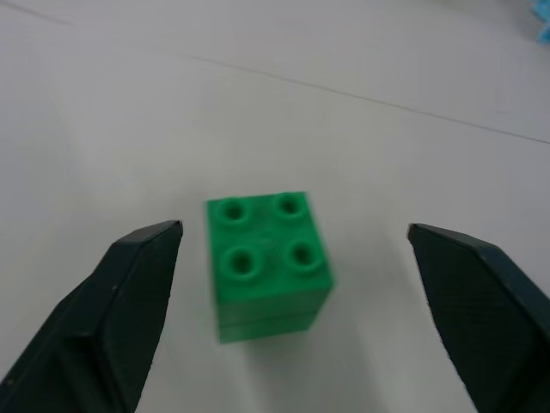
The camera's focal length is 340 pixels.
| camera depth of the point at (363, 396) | 103 mm |
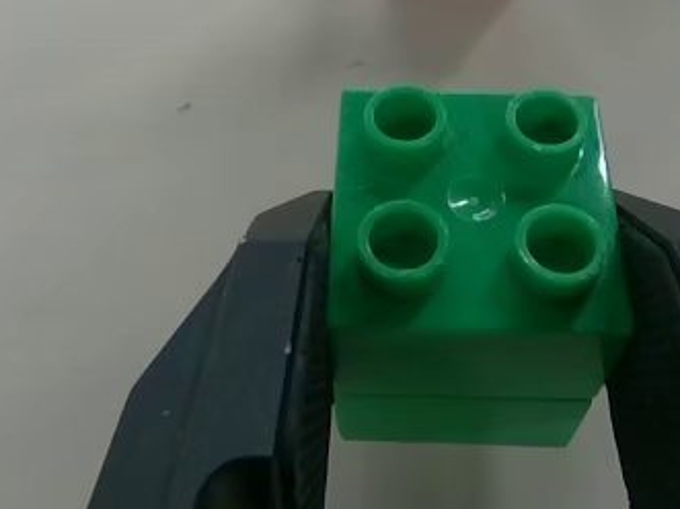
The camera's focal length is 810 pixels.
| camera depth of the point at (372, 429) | 101 mm |
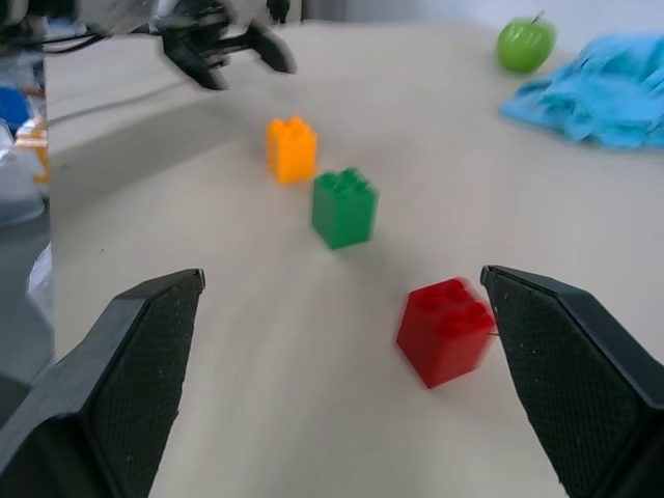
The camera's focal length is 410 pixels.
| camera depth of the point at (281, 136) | 305 mm |
